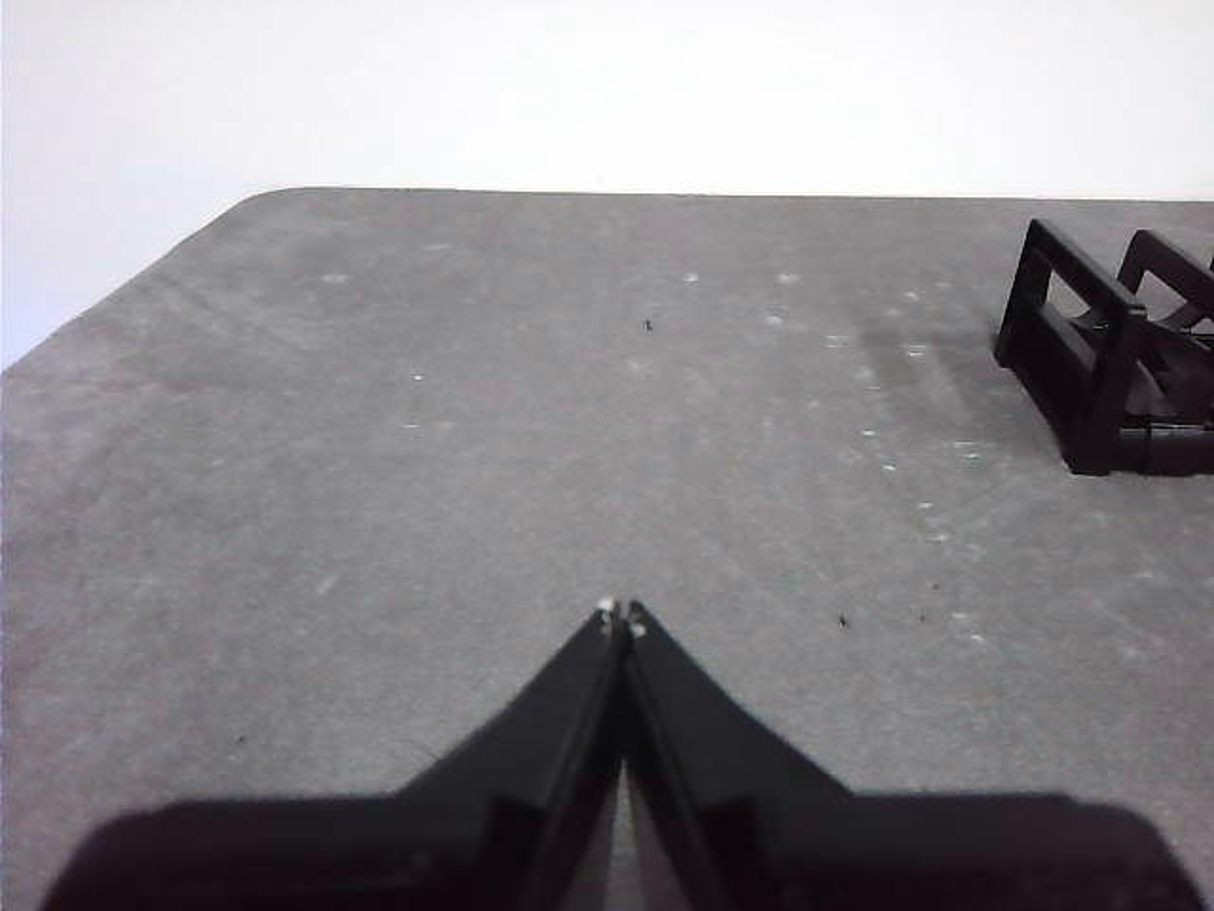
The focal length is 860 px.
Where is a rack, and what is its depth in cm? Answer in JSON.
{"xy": [1112, 361], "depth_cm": 37.0}
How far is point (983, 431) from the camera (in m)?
0.420
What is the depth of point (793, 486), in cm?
37.7
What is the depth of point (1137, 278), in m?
0.445
